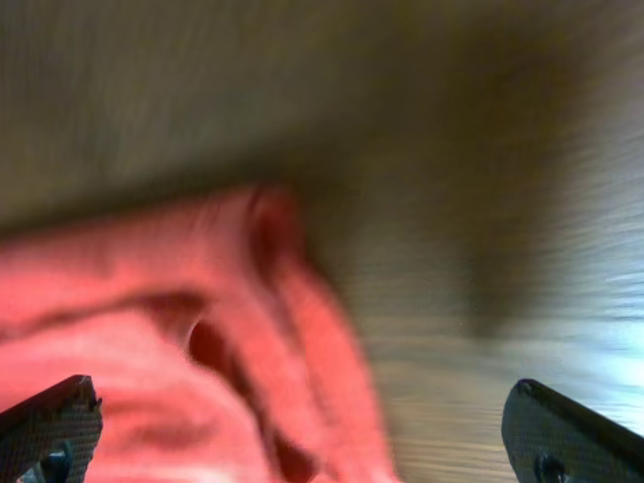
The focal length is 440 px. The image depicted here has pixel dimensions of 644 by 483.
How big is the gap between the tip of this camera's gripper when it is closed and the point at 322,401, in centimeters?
4.7

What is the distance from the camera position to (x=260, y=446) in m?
0.152

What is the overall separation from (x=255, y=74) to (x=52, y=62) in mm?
68

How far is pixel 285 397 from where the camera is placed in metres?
0.141

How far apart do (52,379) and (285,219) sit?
0.129 meters

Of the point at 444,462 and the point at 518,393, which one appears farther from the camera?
the point at 444,462

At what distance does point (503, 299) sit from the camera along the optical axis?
10.7cm

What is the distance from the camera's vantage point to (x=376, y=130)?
0.335 feet

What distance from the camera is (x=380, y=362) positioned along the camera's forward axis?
0.126 m

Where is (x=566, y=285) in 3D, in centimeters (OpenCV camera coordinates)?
(5.6, 1.0, 10.1)

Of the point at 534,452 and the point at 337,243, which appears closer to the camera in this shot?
the point at 534,452

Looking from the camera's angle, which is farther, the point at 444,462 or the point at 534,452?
the point at 444,462

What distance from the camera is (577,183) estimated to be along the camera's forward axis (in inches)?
3.65

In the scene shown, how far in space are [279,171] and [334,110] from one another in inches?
0.85

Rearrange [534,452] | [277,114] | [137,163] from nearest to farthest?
[534,452]
[277,114]
[137,163]

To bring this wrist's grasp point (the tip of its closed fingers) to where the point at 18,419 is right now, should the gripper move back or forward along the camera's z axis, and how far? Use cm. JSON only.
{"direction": "back", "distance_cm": 2.7}

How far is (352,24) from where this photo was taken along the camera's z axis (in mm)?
95

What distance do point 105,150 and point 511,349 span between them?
0.422 ft

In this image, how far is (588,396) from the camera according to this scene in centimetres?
10.9

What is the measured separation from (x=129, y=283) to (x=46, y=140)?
54 mm

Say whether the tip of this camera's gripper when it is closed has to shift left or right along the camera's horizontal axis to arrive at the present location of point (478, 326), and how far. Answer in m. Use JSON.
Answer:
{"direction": "right", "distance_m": 0.044}

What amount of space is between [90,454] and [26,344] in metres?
0.105

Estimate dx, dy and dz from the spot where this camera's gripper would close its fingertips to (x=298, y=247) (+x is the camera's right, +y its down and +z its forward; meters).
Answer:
(-0.002, -0.033, 0.026)

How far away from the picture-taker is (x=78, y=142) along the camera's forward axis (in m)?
0.134

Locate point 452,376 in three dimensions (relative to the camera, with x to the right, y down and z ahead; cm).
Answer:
(3.5, 3.7, 12.0)

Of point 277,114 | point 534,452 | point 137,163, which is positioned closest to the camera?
point 534,452

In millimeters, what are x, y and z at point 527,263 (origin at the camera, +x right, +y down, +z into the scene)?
(47, 5, 102)
